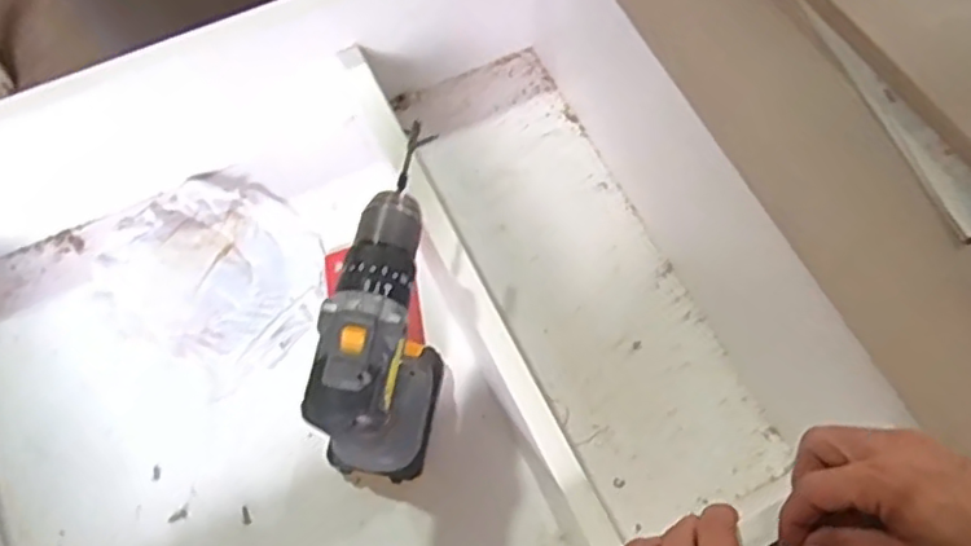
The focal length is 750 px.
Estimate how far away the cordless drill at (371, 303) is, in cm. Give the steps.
Edge pixels: (419, 122), (349, 472)
Real size ≈ 26.6 cm
Size in pixels = √((419 - 349)² + (472 - 122)²) = 357 px
Depth = focal length × real size / size in pixels = 750 × 26.6 / 357 = 55.9 cm
